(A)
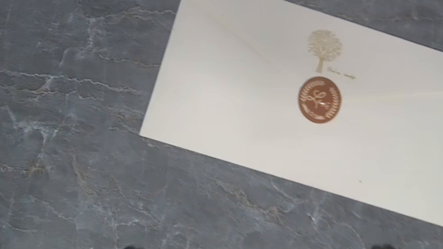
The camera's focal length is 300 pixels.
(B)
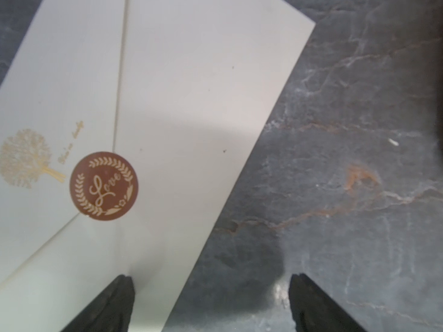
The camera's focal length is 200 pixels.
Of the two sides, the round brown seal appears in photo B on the left.
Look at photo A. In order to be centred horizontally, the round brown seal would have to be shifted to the left.
